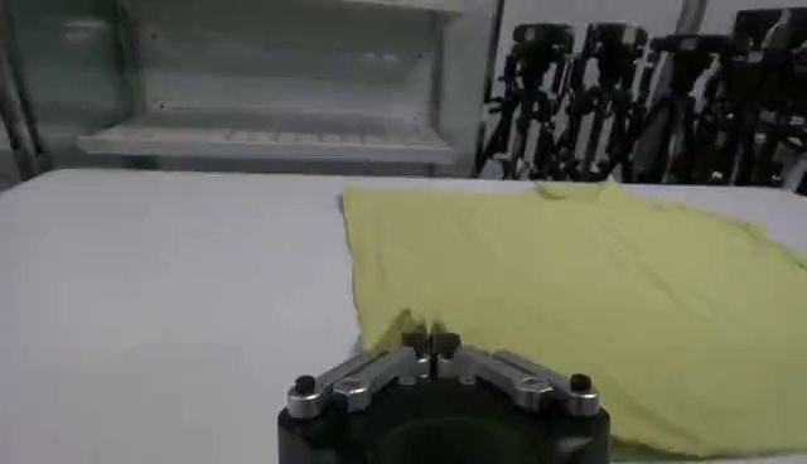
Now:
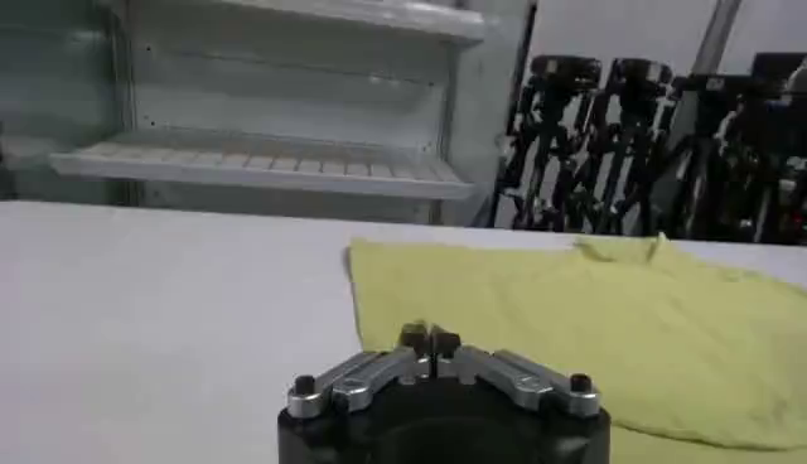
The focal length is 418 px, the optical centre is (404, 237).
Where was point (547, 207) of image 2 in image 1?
[530, 168]
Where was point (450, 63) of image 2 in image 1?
[437, 36]
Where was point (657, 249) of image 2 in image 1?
[605, 189]
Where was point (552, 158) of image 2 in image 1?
[533, 121]
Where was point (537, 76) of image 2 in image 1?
[519, 44]
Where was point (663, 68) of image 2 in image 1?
[639, 31]
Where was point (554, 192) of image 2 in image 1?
[535, 153]
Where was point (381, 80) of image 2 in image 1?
[373, 55]
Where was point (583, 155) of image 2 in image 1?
[562, 118]
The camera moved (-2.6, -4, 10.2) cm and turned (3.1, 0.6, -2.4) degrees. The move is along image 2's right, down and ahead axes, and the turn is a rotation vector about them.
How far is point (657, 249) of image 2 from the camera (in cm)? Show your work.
Match in image 1: (605, 189)
Lens distortion: small
Corrected for the turn = (605, 189) rotated by (-3.1, -0.6, 2.4) degrees = (600, 220)
Parallax in x = 600 - 657 = -57 px
Pixels from centre = 600 - 404 = 196 px
Depth = (focal length * move right - pixels from centre * move ahead) / parallax = (418 * (-2.6) - 196 * 10.2) / (-57) = (-1086.8 - 1999.2) / (-57) = -3086 / (-57) = 54.1 cm
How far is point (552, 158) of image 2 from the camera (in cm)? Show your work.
Match in image 1: (533, 121)
Lens distortion: small
Corrected for the turn = (533, 121) rotated by (-3.1, -0.6, 2.4) degrees = (531, 151)
Parallax in x = 531 - 552 = -21 px
Pixels from centre = 531 - 404 = 127 px
Depth = (focal length * move right - pixels from centre * move ahead) / parallax = (418 * (-2.6) - 127 * 10.2) / (-21) = (-1086.8 - 1295.4) / (-21) = -2382.2 / (-21) = 113.4 cm
